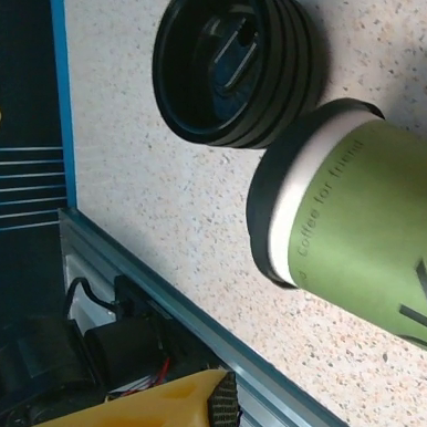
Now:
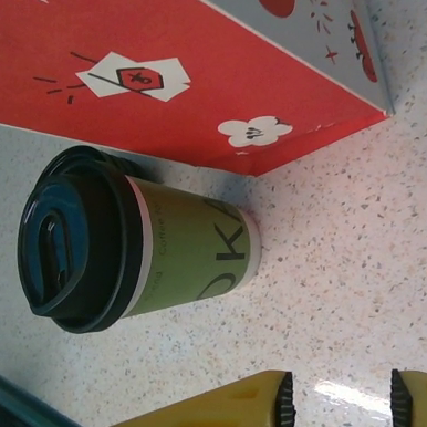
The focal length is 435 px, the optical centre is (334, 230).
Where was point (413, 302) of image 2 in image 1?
out of view
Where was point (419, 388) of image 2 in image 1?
on the gripper
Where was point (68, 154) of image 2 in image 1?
out of view
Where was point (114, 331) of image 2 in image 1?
hidden
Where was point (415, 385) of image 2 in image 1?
on the gripper
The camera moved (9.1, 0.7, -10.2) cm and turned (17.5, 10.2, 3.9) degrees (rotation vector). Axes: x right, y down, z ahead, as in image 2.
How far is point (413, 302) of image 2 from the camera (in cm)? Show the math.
Same point in image 1: out of view, so can't triangulate
Depth ≈ 23.9 cm
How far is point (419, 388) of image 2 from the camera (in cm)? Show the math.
Same point in image 1: it moves with the camera, so can't triangulate
Depth ≈ 7.8 cm
